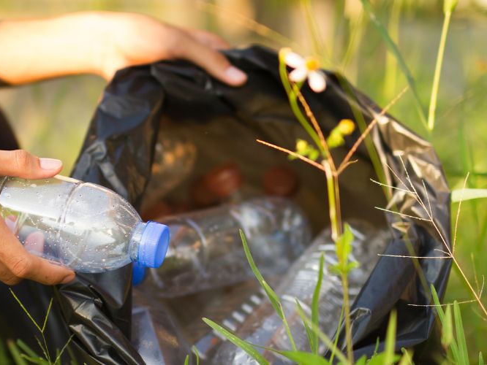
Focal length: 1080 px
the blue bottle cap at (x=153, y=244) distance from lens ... 29.2 inches
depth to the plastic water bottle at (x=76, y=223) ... 31.5 inches
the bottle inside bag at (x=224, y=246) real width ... 2.7 inches
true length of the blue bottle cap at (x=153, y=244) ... 1.2 inches
